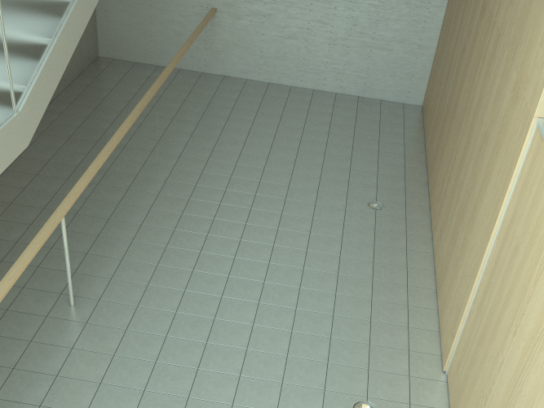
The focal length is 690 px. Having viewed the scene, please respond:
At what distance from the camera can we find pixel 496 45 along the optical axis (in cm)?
604

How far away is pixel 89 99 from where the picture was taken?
9.44 m

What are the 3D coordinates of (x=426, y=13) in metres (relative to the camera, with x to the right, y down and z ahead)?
(2.03, -2.40, 10.03)

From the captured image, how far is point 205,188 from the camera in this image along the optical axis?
7.66 m

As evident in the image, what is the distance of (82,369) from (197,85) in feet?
19.8

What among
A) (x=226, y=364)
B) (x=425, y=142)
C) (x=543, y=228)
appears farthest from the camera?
(x=425, y=142)

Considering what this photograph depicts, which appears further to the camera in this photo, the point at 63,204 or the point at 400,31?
the point at 400,31

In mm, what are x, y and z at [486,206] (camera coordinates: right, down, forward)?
(1532, 27, 5111)

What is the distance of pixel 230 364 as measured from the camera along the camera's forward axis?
5173mm

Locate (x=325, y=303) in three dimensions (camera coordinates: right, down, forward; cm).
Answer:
(47, 85, 602)

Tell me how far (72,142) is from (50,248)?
2234 millimetres

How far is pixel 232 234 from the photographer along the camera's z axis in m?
6.88

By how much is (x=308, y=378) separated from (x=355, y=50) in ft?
20.5

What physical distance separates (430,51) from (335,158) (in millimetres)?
2541

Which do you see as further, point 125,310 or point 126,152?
point 126,152

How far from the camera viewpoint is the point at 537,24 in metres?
4.84

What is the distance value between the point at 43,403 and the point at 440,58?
6861 mm

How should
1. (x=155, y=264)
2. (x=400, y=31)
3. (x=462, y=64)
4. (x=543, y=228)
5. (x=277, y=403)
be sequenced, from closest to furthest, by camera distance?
(x=543, y=228)
(x=277, y=403)
(x=155, y=264)
(x=462, y=64)
(x=400, y=31)

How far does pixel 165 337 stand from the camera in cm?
539

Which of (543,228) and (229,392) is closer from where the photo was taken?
(543,228)

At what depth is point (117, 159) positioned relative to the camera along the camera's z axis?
8.05 metres

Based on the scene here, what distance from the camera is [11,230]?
6.54 m

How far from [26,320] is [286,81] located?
245 inches
